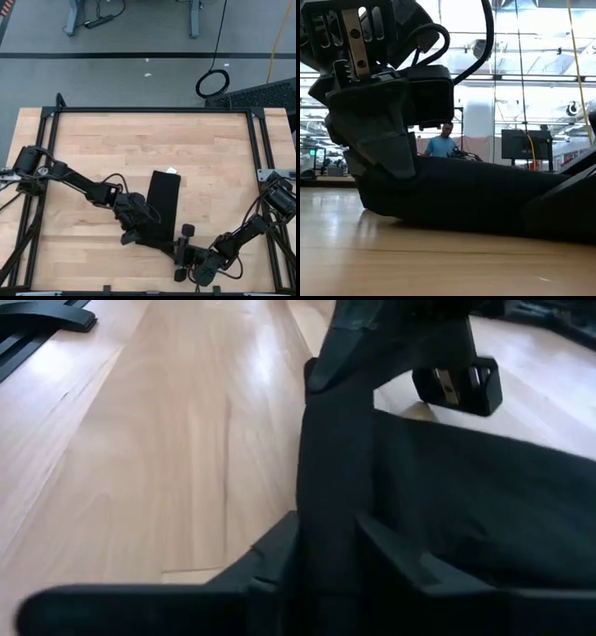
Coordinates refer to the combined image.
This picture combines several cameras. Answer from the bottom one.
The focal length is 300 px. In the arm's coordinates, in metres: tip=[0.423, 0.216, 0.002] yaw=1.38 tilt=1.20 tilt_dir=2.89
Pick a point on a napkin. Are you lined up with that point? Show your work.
Napkin: at (332, 501)
Going straight down, the gripper lands at: (327, 521)
Offset right in the image ≈ 0.000 m
Offset up in the image ≈ 0.002 m
Image right, in the arm's axes = (cos(yaw), sin(yaw)) = (cos(1.38), sin(1.38)) = (0.190, 0.982)
Image up, in the arm's axes = (-sin(yaw), cos(yaw)) = (-0.982, 0.190)
Move = offset right · image right + offset up · image up = 0.000 · (0.190, 0.982) + 0.002 · (-0.982, 0.190) = (-0.002, 0.000) m
Target = tip + move = (0.423, 0.216) + (-0.002, 0.000) = (0.421, 0.216) m
Length of the move = √((-0.002)² + 0.000²) = 0.002 m
Lined up (within 0.02 m)? 0.002 < 0.02, so yes
